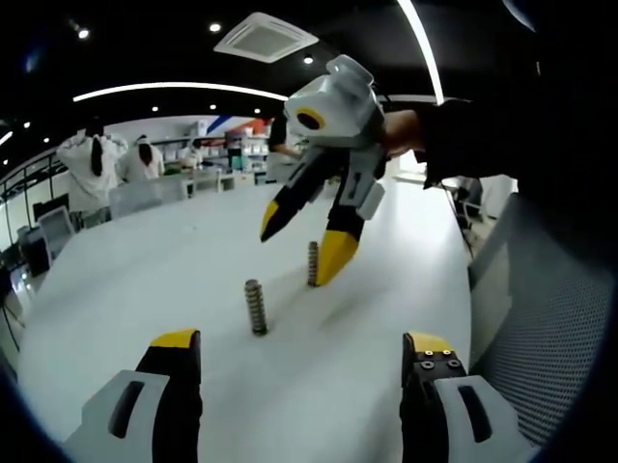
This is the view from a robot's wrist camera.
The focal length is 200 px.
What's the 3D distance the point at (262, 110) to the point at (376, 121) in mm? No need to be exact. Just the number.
5670

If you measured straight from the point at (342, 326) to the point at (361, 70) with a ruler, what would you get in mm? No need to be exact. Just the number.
243

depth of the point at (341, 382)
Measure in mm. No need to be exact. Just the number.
130

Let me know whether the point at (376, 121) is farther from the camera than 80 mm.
Yes

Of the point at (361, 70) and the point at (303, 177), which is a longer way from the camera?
point at (303, 177)

